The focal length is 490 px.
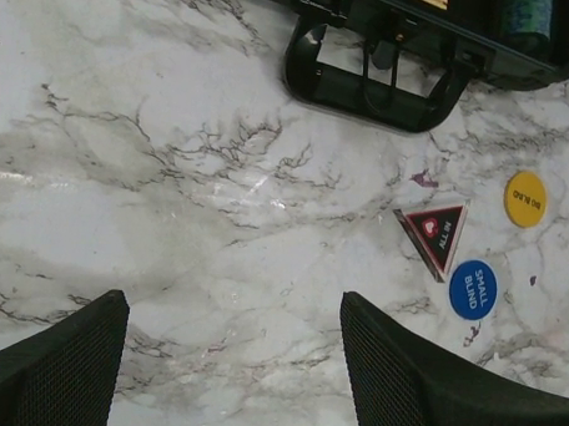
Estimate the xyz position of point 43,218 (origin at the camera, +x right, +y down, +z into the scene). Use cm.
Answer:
(-13.6, 0.3, 26.6)

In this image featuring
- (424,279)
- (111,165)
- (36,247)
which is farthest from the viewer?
(424,279)

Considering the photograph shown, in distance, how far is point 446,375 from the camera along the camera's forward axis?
0.084 m

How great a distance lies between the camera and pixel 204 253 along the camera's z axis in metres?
0.307

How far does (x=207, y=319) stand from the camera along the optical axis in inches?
12.02

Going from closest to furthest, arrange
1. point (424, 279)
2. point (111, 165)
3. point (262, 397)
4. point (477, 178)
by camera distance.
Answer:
point (111, 165)
point (262, 397)
point (424, 279)
point (477, 178)

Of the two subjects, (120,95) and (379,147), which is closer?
(120,95)

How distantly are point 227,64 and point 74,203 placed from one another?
0.432 ft

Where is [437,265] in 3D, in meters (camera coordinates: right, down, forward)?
(0.117, 0.041, 0.380)

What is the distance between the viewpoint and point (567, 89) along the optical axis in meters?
0.467

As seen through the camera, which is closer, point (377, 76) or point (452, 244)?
point (377, 76)

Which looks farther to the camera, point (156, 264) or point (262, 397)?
point (262, 397)

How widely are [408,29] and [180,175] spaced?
0.174 m

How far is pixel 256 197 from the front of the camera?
0.324 m

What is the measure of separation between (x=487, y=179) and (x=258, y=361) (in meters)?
0.245

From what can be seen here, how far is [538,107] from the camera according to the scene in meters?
0.449

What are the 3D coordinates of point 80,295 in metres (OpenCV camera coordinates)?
(-0.118, 0.048, 0.273)

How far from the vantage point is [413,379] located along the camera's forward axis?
83 mm

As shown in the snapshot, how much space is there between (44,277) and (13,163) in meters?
0.065

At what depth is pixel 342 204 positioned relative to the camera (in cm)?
35.4

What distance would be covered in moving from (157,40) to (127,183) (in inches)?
3.56

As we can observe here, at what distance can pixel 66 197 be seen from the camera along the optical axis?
0.272m

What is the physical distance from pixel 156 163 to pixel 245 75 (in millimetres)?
85
